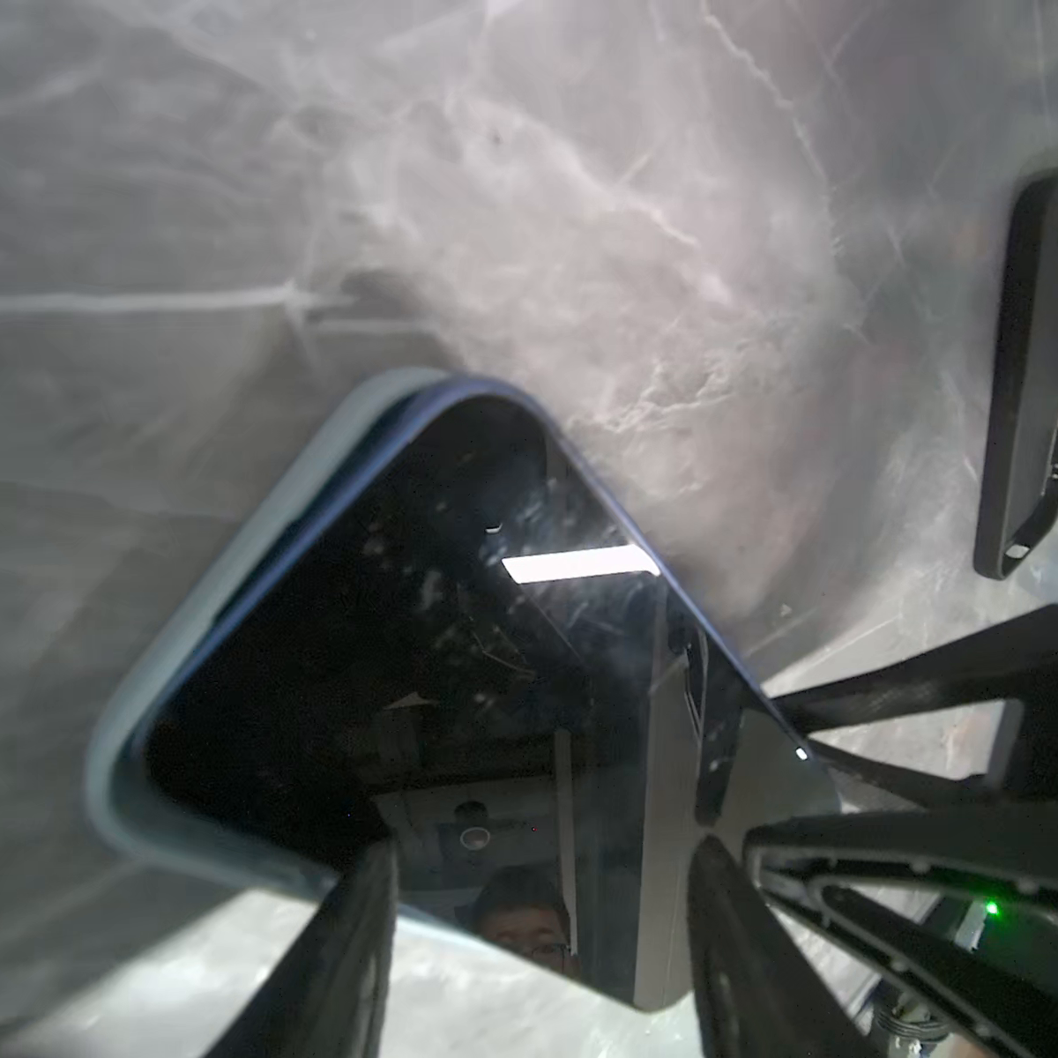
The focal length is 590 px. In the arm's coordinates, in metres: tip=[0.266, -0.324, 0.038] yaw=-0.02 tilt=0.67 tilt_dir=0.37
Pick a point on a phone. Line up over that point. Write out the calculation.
Phone: at (454, 677)
Spot straight below the gripper: (504, 835)
Gap right in the image ≈ -0.008 m
Gap up in the image ≈ 0.031 m
Image right, in the arm's axes = (cos(yaw), sin(yaw)) = (cos(-0.02), sin(-0.02)) = (1.000, -0.020)
Image up, in the arm's axes = (-sin(yaw), cos(yaw)) = (0.020, 1.000)
Move = gap right · image right + gap up · image up = -0.008 · (1.000, -0.020) + 0.031 · (0.020, 1.000) = (-0.007, 0.031) m
New position = tip + move = (0.266, -0.324) + (-0.007, 0.031) = (0.259, -0.293) m
Length of the move = √((-0.007)² + 0.031²) = 0.032 m
Lined up already (within 0.02 m)? 0.032 ≥ 0.02, so no
